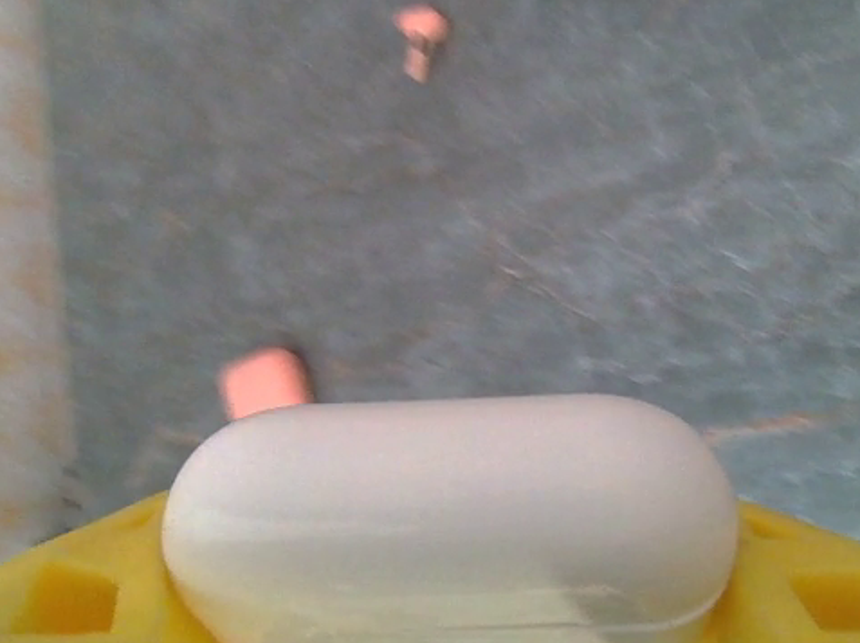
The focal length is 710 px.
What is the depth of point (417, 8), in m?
0.333
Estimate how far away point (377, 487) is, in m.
0.068
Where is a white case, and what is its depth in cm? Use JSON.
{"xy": [449, 526], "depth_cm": 6.6}
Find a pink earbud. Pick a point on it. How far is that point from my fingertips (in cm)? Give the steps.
Where the fingertips would meet: at (468, 532), depth ≈ 9.3 cm
Pink earbud: at (419, 36), depth ≈ 32.0 cm
Forward = object depth - fingertip depth = 32.0 - 9.3 = 22.7 cm
Right of the fingertips ≈ -2.1 cm
Down from the fingertips ≈ -14.0 cm
Distance = sqrt(forward^2 + right^2 + down^2) = sqrt(22.7^2 + (-2.1)^2 + (-14.0)^2) = 26.8 cm
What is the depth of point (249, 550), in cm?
6.7
